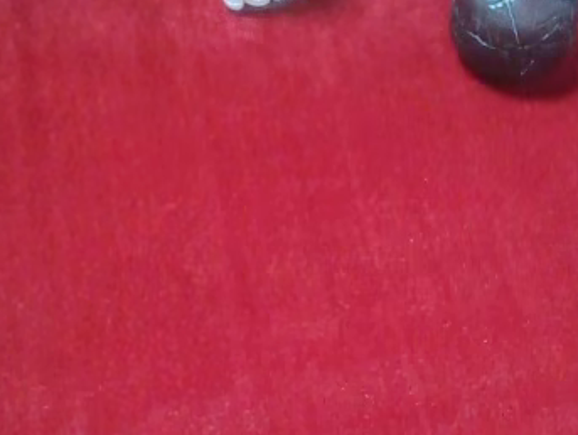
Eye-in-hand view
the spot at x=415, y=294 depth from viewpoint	419 mm
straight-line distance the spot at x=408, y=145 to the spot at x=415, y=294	78 mm
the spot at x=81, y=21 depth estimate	503 mm
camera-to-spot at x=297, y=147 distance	462 mm
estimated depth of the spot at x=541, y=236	436 mm
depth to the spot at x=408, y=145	463 mm
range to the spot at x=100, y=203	442 mm
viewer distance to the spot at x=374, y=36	502 mm
